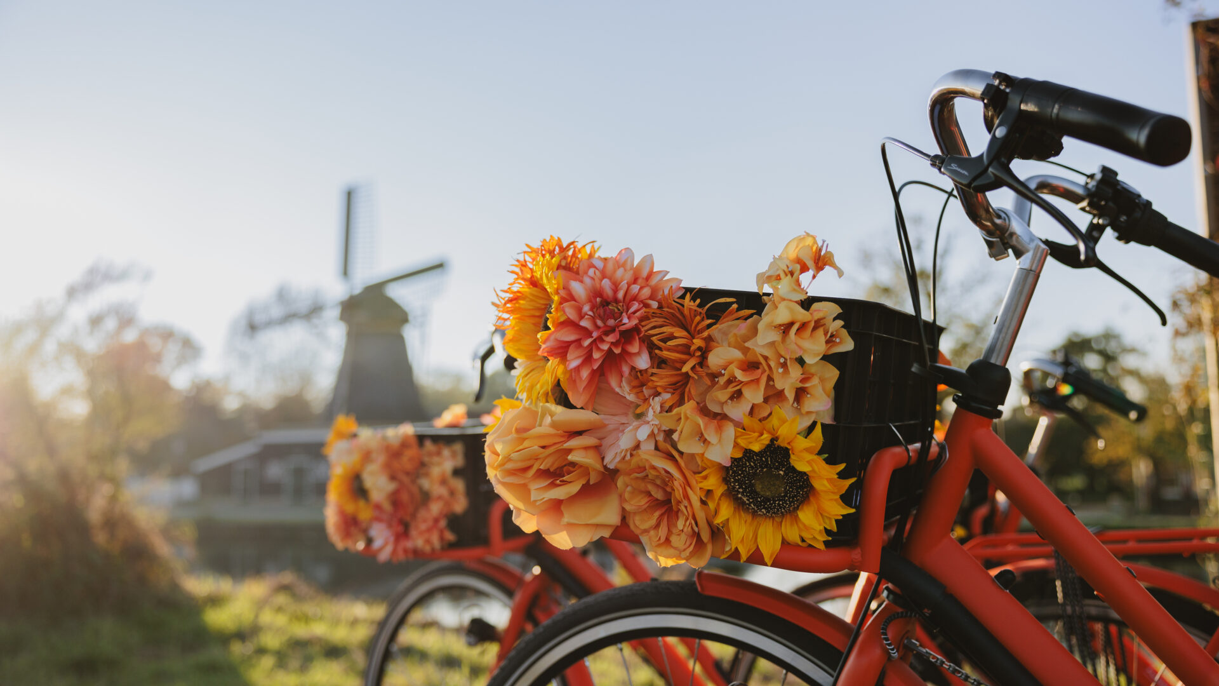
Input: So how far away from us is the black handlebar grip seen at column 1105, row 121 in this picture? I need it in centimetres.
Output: The black handlebar grip seen at column 1105, row 121 sits 53.1 centimetres from the camera.
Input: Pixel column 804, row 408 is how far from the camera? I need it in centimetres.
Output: Pixel column 804, row 408 lies at roughly 59.8 centimetres from the camera.
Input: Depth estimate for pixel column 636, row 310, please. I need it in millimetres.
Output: Along the camera's viewing axis, pixel column 636, row 310 is 623 millimetres out.
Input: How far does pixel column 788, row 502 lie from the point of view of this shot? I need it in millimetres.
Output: From where the picture was taken, pixel column 788, row 502 is about 602 millimetres away.
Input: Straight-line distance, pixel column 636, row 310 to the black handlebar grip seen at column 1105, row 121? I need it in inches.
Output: As the crow flies, pixel column 636, row 310 to the black handlebar grip seen at column 1105, row 121 is 13.7 inches.
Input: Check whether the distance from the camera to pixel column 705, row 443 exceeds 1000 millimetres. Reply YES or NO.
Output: NO
